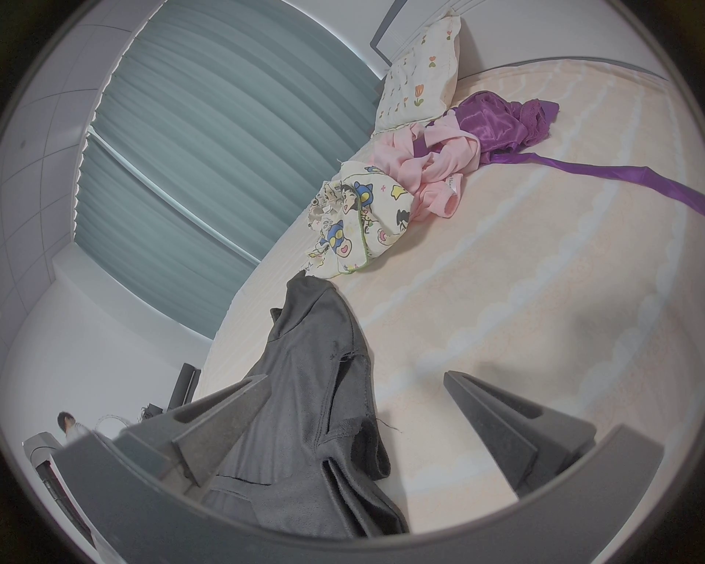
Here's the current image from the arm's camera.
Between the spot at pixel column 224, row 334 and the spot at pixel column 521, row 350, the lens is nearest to the spot at pixel column 521, row 350.
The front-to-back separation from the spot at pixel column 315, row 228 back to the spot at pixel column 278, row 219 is 111.1 centimetres.
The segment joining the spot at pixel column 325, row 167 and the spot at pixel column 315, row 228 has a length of 122.1 centimetres.
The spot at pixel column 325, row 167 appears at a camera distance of 131.4 centimetres.
